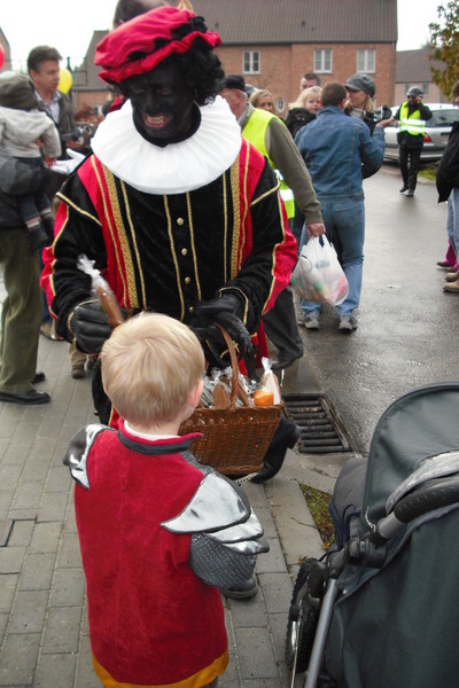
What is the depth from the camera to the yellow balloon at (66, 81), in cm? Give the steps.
Edges: (67, 68), (64, 94)
True span across the view ≈ 28.4 cm
Span in the image = √((67 − 64)² + (94 − 68)²) = 26 px
Focal length ≈ 740 px
Depth = focal length × true span ÷ span in the image = 740 × 28.4 ÷ 26 = 808.3 cm
